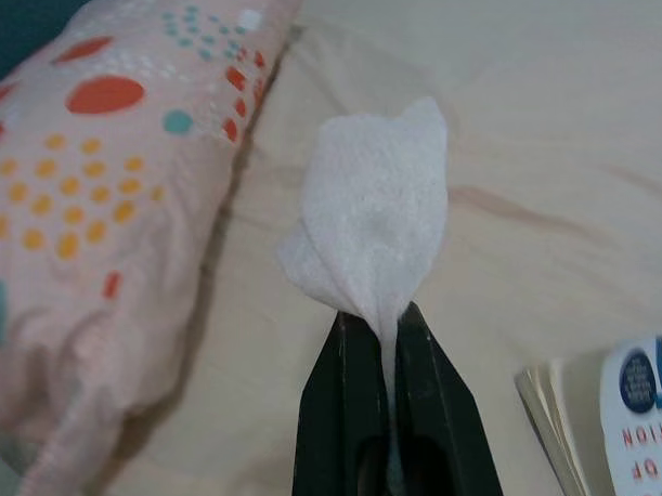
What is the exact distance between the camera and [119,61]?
411 mm

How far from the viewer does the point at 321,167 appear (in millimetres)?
106

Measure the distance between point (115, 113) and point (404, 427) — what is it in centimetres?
37.3

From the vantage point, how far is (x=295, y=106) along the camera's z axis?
560 mm

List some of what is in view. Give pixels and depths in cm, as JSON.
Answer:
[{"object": "crumpled white tissue", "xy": [374, 214], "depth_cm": 9.7}]

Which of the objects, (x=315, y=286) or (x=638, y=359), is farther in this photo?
(x=638, y=359)

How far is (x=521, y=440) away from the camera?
0.290 metres

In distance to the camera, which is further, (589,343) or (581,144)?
(581,144)

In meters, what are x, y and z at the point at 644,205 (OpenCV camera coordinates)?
(0.275, -0.038, 0.385)

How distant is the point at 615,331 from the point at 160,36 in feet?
1.608

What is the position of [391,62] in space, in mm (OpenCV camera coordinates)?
(81, -248, 588)

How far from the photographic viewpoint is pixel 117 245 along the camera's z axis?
29.2 cm

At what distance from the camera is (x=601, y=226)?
378mm

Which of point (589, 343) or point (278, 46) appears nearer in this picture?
point (589, 343)

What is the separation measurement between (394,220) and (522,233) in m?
0.331

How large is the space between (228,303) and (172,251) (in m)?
0.090

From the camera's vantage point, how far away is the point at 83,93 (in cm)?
37.4

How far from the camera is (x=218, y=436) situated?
0.319 meters
